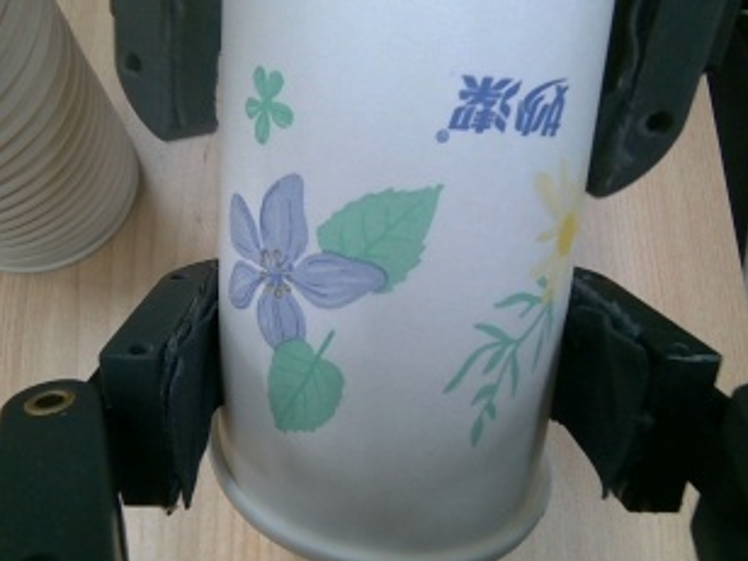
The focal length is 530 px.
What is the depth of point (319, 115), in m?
0.063
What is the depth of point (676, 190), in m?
0.210
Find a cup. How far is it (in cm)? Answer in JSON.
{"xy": [409, 105], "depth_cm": 6.0}
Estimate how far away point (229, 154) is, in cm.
7.7
